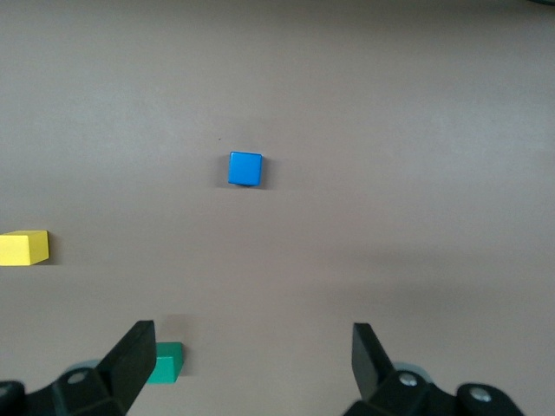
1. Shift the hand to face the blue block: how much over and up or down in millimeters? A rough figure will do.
Left: 40mm / up: 82mm.
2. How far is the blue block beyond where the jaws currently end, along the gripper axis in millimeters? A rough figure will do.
About 375mm.
